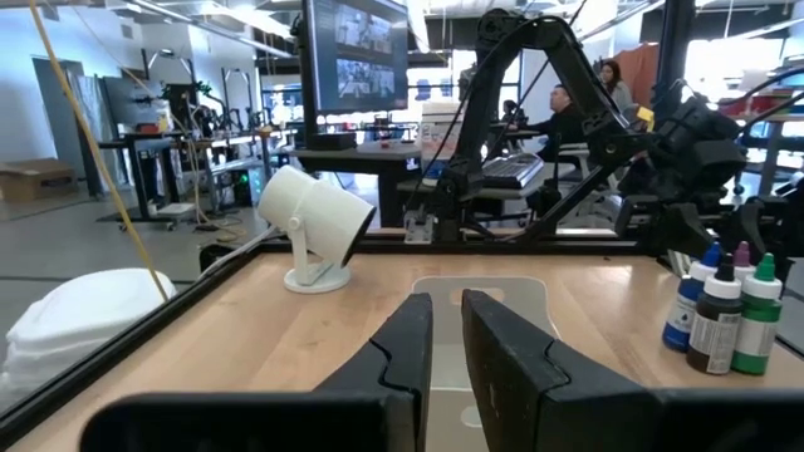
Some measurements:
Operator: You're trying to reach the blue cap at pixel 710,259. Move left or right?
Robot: right
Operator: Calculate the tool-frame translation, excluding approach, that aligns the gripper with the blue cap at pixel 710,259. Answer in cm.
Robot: 30.0 cm to the right; 11.2 cm down
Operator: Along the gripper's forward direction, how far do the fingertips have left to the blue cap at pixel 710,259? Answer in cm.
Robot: ~28.1 cm
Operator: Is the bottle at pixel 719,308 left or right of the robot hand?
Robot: right
